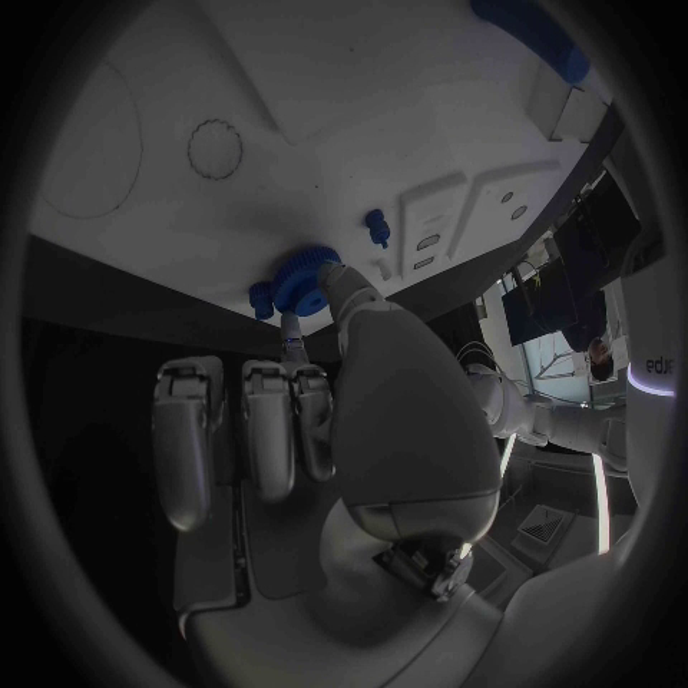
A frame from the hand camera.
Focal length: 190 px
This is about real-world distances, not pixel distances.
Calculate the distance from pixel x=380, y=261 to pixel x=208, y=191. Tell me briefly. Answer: My estimate is 0.153 metres.
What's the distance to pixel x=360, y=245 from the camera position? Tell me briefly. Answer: I'd estimate 0.152 metres.
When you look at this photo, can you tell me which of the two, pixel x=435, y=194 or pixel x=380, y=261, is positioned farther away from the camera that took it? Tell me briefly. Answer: Pixel x=380, y=261, I'd say.
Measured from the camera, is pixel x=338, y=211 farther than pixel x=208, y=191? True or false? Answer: True
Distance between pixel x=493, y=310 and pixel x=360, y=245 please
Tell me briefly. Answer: 3.537 metres
